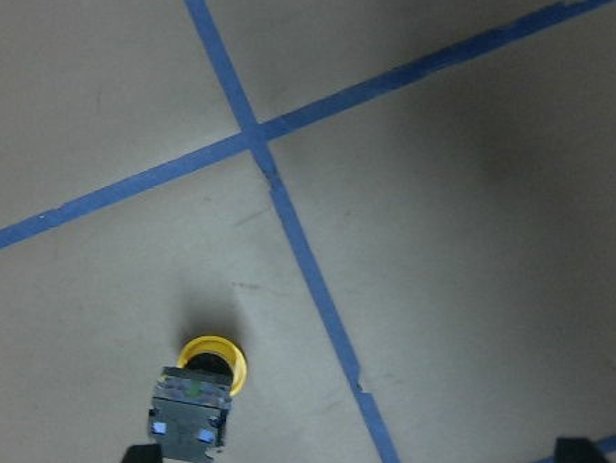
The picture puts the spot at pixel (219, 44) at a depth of 34 centimetres.
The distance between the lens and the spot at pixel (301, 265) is 36 centimetres.
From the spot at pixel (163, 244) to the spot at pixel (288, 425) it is 13 centimetres.
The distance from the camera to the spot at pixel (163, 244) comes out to 36 centimetres.
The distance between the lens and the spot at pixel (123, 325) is 37 centimetres.
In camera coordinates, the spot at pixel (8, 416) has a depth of 39 centimetres.
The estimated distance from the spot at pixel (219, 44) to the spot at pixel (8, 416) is 25 centimetres.
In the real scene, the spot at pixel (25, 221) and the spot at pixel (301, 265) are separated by 16 centimetres, point to point.
